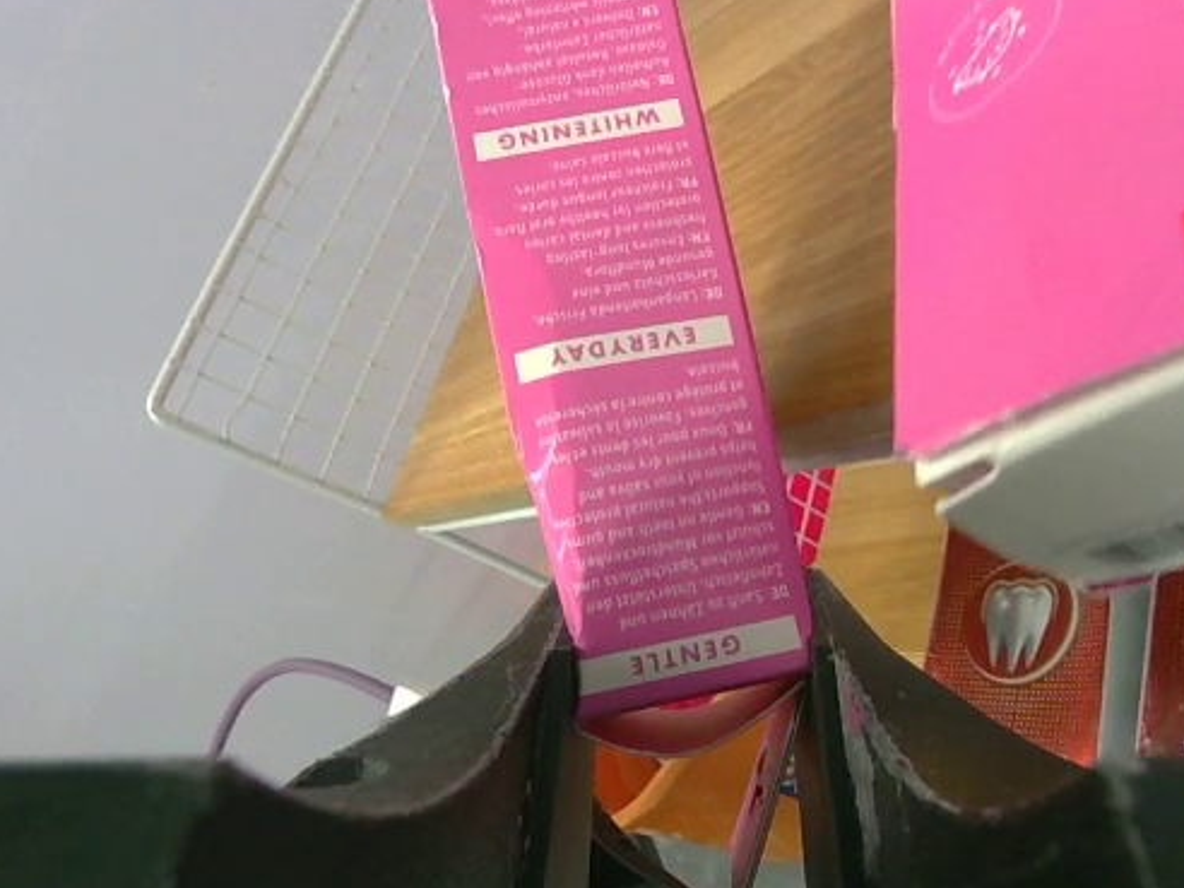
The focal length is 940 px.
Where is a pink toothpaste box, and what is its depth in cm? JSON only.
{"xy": [634, 395], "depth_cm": 12.2}
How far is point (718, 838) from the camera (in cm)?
57.3
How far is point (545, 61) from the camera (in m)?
0.129
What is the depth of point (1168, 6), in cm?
7.7
